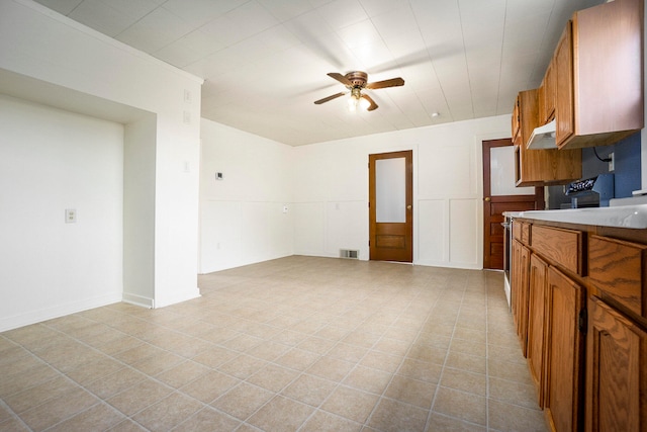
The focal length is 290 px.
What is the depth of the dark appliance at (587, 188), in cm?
202.3
